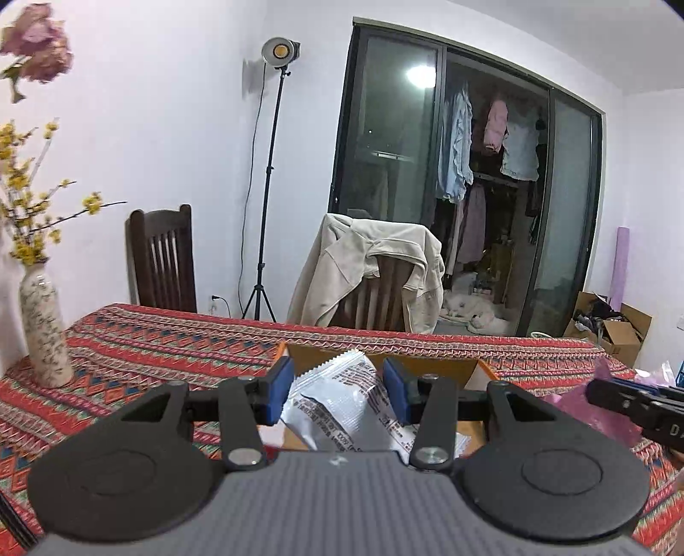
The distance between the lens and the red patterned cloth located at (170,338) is 1.9 ft.
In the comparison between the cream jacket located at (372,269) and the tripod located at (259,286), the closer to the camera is the cream jacket.
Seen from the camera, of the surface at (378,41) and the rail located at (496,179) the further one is the rail located at (496,179).
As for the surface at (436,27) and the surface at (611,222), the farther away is the surface at (611,222).
